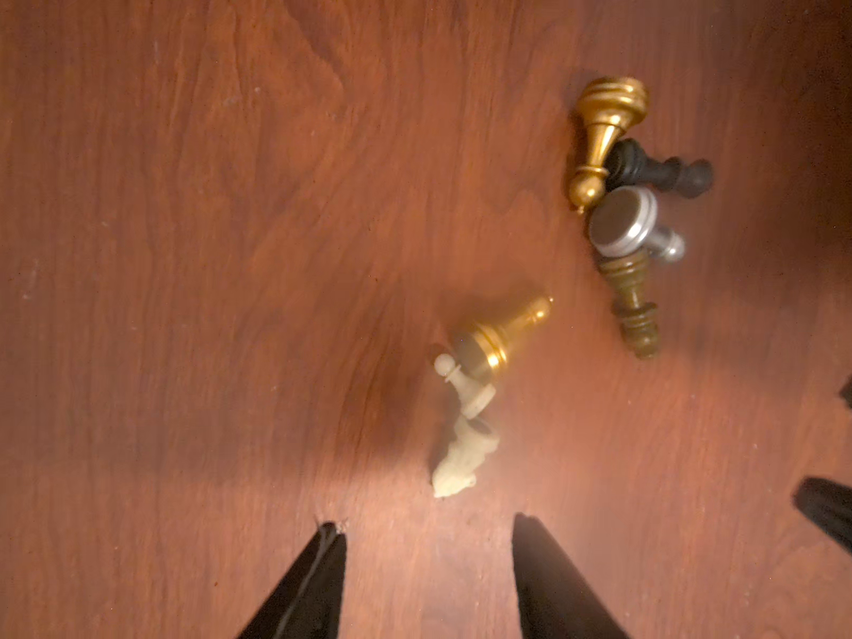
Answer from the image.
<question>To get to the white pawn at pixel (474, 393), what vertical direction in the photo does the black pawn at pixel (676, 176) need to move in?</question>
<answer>down</answer>
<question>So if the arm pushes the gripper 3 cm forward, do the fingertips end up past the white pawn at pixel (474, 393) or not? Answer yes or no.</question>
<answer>No.</answer>
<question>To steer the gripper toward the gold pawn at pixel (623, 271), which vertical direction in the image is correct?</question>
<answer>up</answer>
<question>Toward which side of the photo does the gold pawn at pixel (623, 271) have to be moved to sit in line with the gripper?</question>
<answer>left</answer>
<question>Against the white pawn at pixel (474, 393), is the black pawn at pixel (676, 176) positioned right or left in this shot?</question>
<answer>right</answer>
